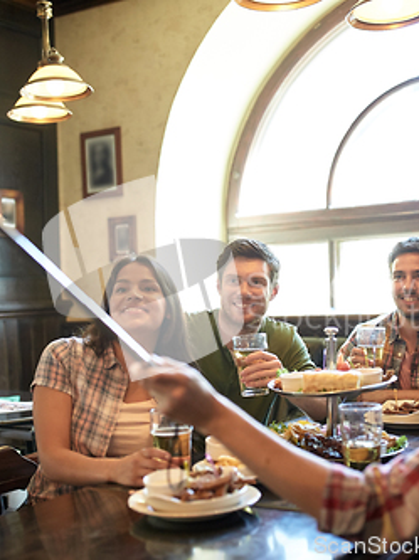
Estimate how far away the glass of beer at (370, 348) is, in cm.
233.0
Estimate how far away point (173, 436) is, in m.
1.509
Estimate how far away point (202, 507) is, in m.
1.373
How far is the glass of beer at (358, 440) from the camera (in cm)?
162.8
